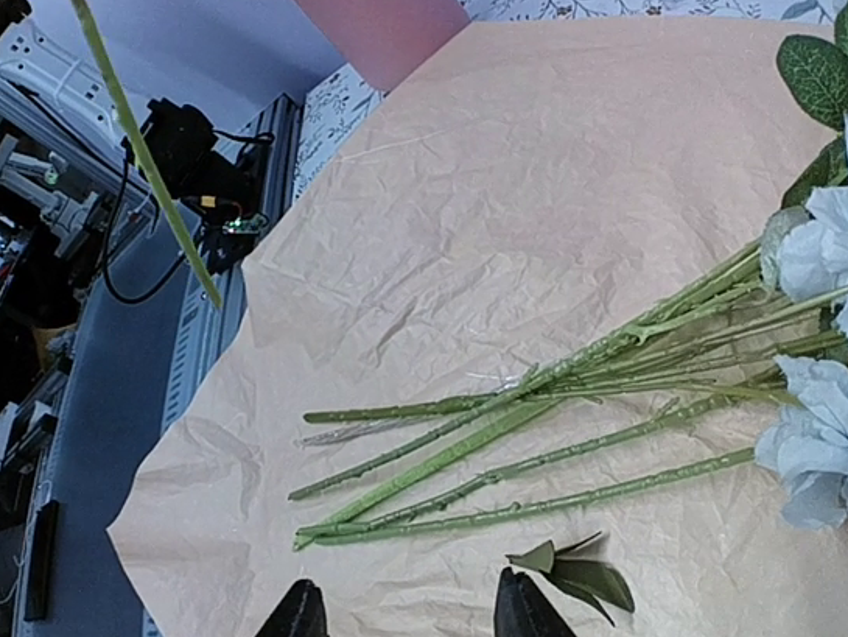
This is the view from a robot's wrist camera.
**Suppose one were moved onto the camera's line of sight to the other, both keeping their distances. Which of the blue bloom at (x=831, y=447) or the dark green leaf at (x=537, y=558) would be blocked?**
the dark green leaf

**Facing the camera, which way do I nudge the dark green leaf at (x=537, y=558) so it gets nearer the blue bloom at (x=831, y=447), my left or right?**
left

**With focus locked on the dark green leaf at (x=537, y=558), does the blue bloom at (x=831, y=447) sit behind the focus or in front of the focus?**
in front of the focus

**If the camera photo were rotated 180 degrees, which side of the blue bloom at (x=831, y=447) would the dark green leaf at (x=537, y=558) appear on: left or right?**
right

